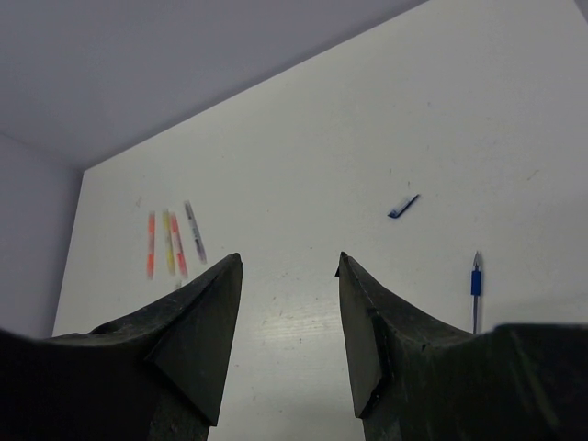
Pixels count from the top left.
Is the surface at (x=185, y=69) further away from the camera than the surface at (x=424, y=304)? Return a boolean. True
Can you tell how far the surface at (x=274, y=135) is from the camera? It's about 67.5 cm away.
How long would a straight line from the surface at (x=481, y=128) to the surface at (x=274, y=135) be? Close to 35.3 cm.
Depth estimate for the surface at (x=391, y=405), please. Around 6.1 cm.
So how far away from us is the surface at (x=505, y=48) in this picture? 50.9 cm, roughly.
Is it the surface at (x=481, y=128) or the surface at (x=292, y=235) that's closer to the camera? The surface at (x=481, y=128), by the look of it.
